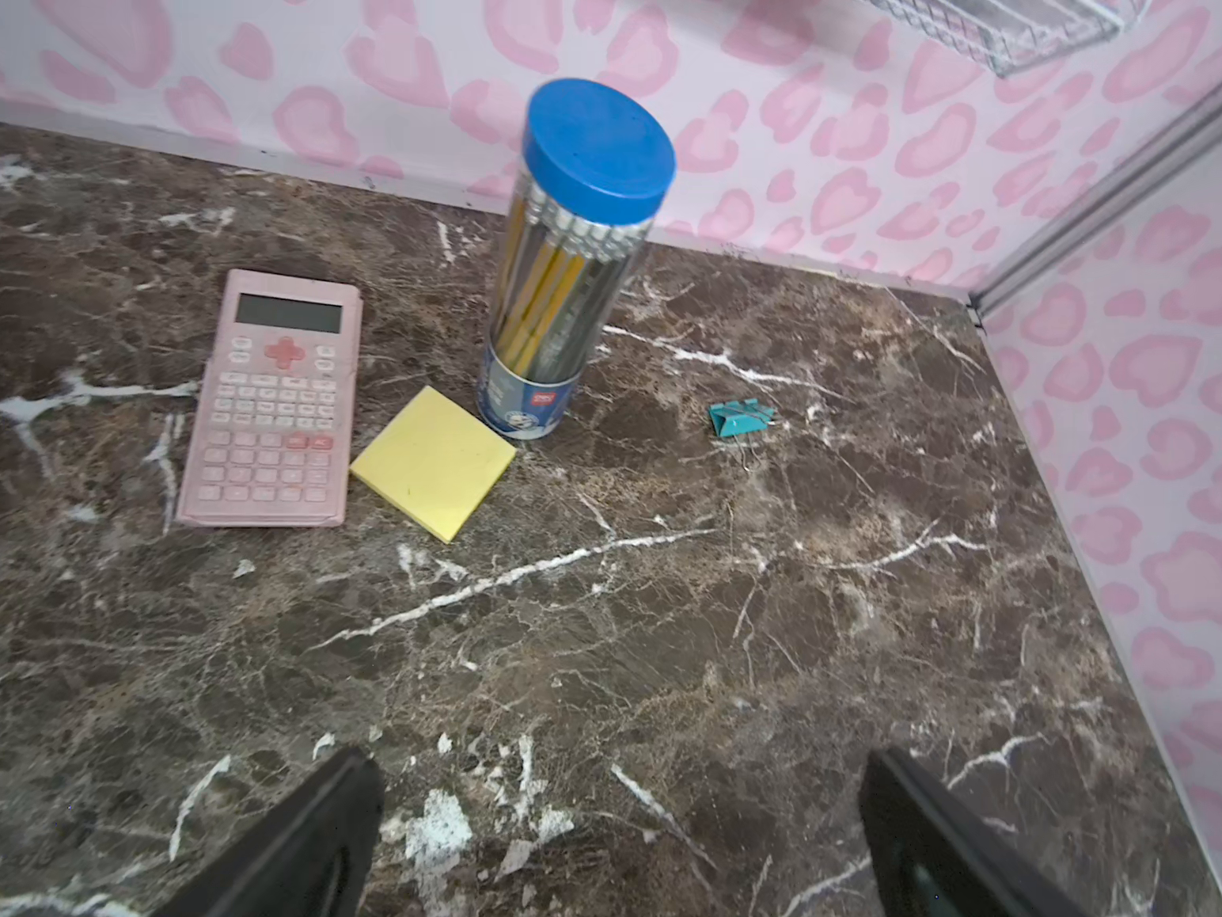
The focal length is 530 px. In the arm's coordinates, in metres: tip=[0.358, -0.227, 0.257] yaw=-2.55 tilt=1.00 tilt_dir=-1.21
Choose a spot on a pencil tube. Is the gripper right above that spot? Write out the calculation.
Pencil tube: at (569, 272)
Where the gripper would land: (471, 777)
Error right in the image ≈ 0.002 m
Error up in the image ≈ 0.197 m
Image right, in the arm's axes = (cos(yaw), sin(yaw)) = (cos(-2.55), sin(-2.55)) = (-0.830, -0.558)
Image up, in the arm's axes = (-sin(yaw), cos(yaw)) = (0.558, -0.830)
Move = error right · image right + error up · image up = 0.002 · (-0.830, -0.558) + 0.197 · (0.558, -0.830) = (0.108, -0.165) m
New position = tip + move = (0.358, -0.227) + (0.108, -0.165) = (0.466, -0.392) m
Distance to move = √(0.108² + (-0.165)²) = 0.197 m
Lined up (within 0.02 m)? 0.197 ≥ 0.02, so no
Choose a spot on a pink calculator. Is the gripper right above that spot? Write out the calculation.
Pink calculator: at (274, 401)
Where the gripper would land: (471, 777)
Error right in the image ≈ -0.144 m
Error up in the image ≈ 0.188 m
Image right, in the arm's axes = (cos(yaw), sin(yaw)) = (cos(-2.55), sin(-2.55)) = (-0.830, -0.558)
Image up, in the arm's axes = (-sin(yaw), cos(yaw)) = (0.558, -0.830)
Move = error right · image right + error up · image up = -0.144 · (-0.830, -0.558) + 0.188 · (0.558, -0.830) = (0.224, -0.076) m
New position = tip + move = (0.358, -0.227) + (0.224, -0.076) = (0.582, -0.303) m
Distance to move = √(0.224² + (-0.076)²) = 0.237 m
Lined up (within 0.02 m)? 0.237 ≥ 0.02, so no
